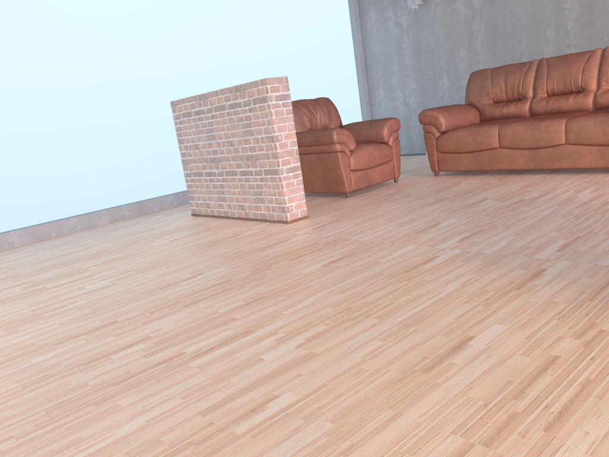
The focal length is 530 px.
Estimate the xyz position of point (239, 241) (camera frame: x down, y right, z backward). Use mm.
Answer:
(91, -442, -3577)

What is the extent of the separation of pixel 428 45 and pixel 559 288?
5503mm

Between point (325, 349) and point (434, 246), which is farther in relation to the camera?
point (434, 246)

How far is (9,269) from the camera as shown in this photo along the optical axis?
379 cm

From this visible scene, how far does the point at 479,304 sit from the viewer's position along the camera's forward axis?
1.95 m

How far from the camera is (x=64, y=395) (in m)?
1.71

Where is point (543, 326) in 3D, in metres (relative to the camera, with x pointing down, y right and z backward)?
(0.31, 0.77, -1.70)

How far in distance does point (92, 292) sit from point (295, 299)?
1.25 metres

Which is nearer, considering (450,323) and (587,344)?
(587,344)

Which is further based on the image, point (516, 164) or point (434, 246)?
point (516, 164)

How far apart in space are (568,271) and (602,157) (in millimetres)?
2318

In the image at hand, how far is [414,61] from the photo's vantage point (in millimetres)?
7018

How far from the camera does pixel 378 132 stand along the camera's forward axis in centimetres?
500

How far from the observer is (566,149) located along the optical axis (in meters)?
4.19

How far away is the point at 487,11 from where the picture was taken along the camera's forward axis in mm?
6138

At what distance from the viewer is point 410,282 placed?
7.52 feet

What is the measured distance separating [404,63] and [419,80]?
0.33m

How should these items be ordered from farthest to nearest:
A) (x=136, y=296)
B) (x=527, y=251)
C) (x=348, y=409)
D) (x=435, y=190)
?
(x=435, y=190) > (x=136, y=296) > (x=527, y=251) > (x=348, y=409)

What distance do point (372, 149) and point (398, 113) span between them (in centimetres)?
284

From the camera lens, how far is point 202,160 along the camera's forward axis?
460cm

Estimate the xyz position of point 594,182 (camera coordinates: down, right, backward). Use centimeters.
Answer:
(-33, 208, -379)

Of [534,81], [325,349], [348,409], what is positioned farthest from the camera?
[534,81]

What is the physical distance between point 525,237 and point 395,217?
106 cm
